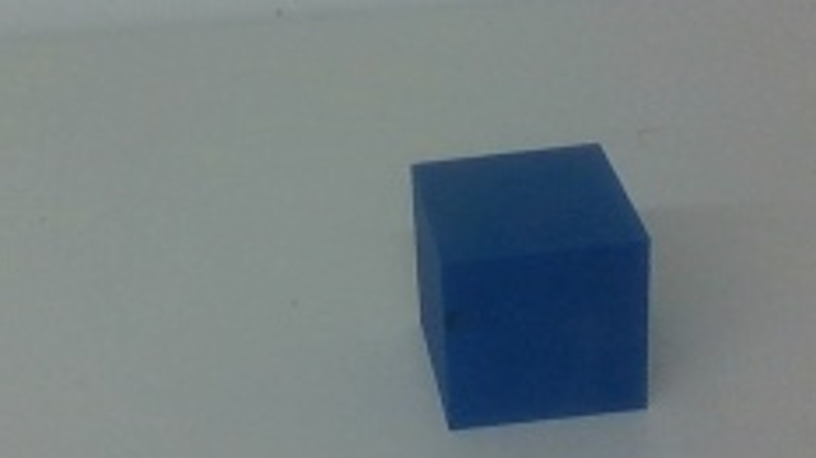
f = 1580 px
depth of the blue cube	38.3 centimetres.
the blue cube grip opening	5.4 centimetres.
